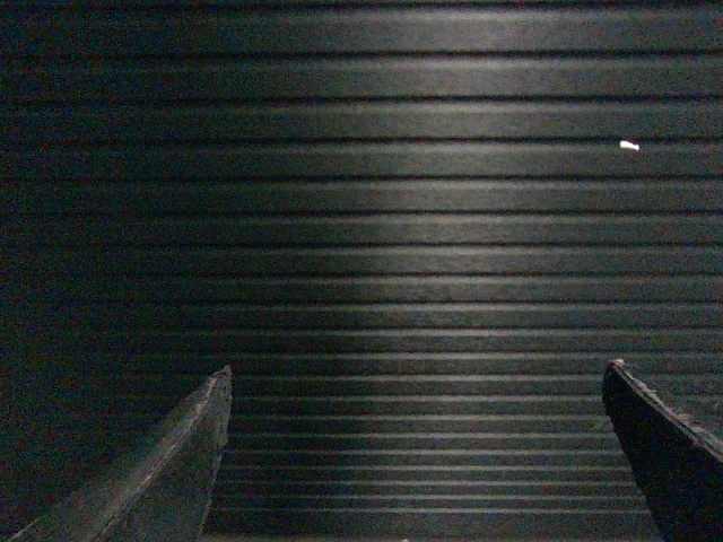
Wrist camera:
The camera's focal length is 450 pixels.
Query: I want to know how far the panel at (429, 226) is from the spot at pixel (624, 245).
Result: 0.13 metres
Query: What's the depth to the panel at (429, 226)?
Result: 0.29 metres
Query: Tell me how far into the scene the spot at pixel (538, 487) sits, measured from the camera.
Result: 0.42 metres
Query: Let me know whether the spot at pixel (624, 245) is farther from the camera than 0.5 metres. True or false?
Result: False
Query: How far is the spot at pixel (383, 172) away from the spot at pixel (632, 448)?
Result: 0.21 metres
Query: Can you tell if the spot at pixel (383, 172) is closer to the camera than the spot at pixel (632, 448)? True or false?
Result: False
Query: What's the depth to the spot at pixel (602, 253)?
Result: 0.30 metres
